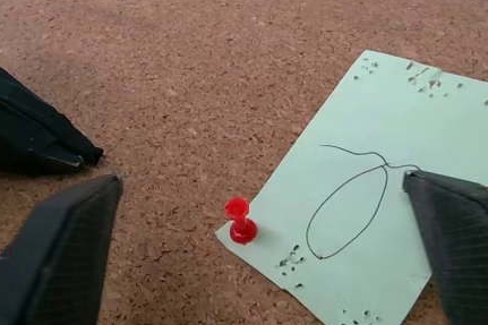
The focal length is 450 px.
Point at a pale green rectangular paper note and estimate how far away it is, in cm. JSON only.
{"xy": [427, 118], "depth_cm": 11.9}
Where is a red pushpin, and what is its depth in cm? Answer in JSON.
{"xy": [244, 229], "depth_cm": 12.1}
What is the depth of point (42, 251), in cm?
6.7
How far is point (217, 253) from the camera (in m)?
0.119
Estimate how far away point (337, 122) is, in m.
0.131
